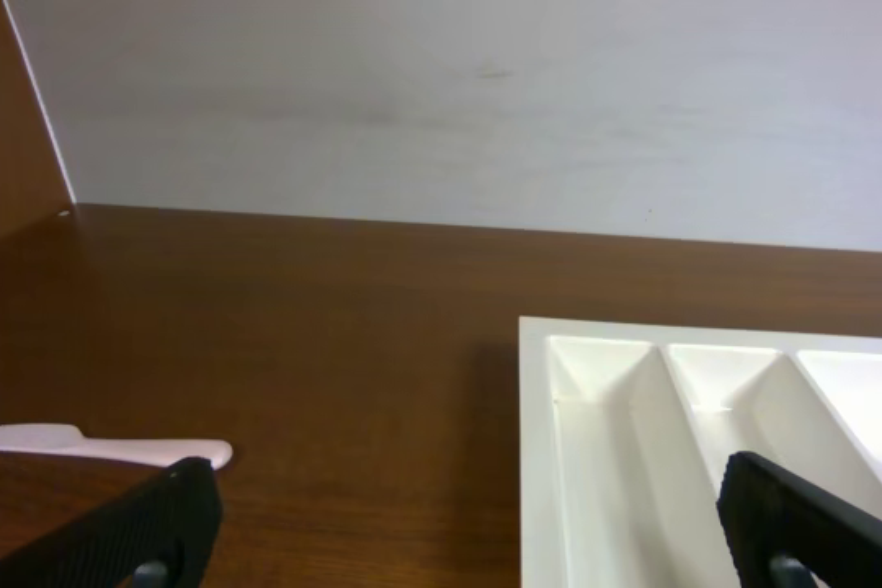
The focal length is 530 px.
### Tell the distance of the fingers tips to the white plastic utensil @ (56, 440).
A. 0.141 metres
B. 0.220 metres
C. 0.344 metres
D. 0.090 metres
C

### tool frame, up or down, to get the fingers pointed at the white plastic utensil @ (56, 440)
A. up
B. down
B

